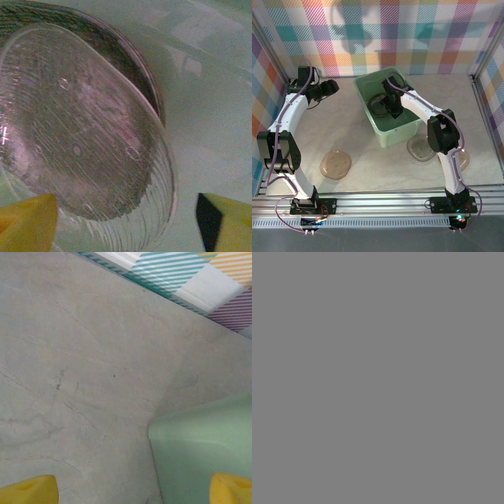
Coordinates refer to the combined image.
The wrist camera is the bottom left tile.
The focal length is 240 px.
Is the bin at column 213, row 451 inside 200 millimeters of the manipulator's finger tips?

Yep

